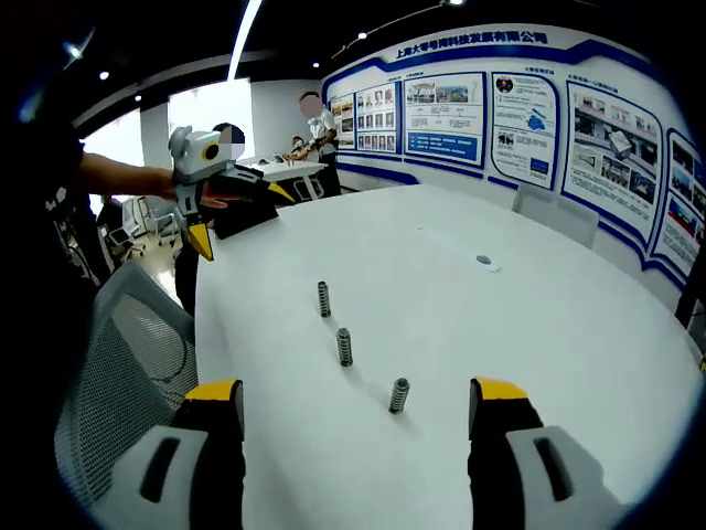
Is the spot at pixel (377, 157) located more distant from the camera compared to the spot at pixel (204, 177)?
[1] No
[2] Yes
[2]
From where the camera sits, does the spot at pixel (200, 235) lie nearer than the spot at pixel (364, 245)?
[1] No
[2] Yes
[2]
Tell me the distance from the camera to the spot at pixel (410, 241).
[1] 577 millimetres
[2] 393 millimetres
[1]
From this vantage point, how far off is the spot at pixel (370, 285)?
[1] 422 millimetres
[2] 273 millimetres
[1]
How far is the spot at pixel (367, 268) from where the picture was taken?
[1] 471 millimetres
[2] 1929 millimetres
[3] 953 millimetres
[1]
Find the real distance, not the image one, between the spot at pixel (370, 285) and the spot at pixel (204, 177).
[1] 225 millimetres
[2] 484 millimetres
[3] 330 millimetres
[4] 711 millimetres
[3]
